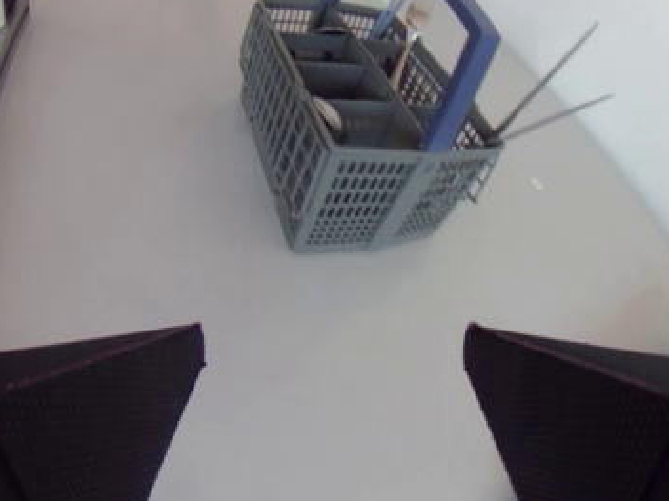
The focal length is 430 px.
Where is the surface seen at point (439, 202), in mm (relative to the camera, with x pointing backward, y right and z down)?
(-343, 85, -38)

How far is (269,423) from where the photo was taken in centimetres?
26.1

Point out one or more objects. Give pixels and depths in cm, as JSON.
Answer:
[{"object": "basket", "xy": [357, 122], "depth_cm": 30.8}]

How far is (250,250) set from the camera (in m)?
0.333

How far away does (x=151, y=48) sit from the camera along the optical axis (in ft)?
1.479

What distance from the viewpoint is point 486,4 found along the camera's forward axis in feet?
2.669

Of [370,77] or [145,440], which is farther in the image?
[370,77]

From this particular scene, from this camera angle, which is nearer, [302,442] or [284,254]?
[302,442]

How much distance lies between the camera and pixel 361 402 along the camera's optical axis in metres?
0.286

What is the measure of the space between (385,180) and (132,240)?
0.193 m

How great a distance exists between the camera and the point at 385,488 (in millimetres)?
254

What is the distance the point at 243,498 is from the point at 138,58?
1.513 feet

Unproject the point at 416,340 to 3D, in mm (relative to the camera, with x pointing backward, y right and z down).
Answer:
(-328, 63, 70)

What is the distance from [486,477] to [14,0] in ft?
2.352

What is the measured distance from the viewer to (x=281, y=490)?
23.7 centimetres

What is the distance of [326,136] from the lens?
25.0 centimetres

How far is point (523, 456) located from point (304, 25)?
16.68 inches

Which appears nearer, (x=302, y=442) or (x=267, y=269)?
(x=302, y=442)
